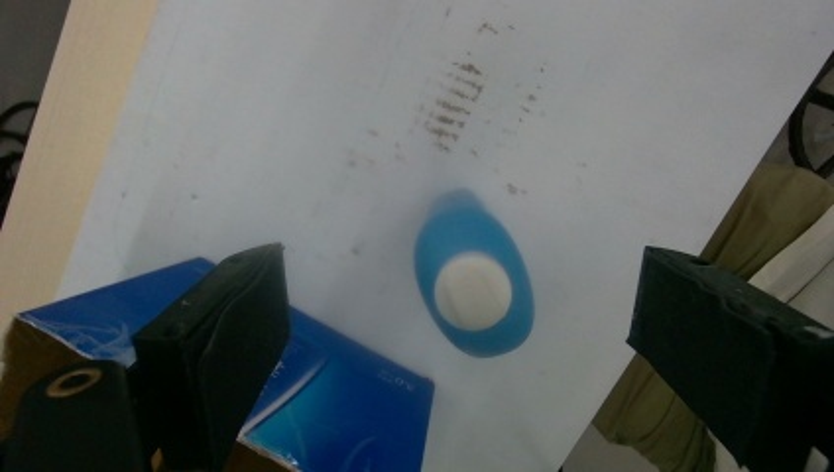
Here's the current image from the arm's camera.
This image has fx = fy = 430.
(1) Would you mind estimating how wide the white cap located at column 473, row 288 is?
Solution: 0.032 meters
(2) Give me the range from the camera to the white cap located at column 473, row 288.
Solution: 0.176 meters
